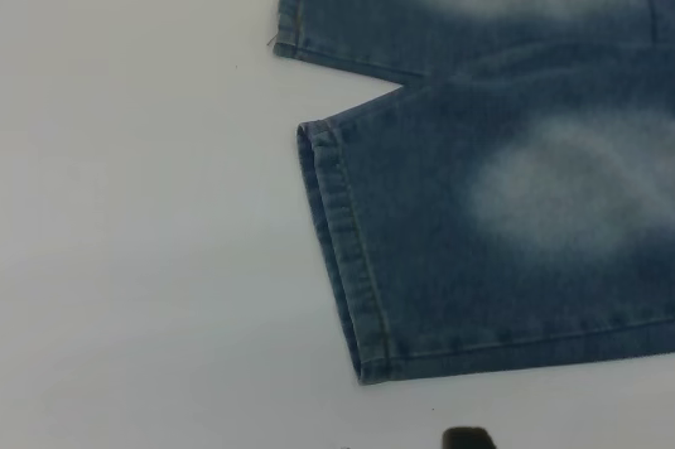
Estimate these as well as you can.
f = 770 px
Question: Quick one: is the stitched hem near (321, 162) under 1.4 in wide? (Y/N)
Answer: Y

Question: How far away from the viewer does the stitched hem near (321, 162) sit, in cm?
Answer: Close to 46 cm.

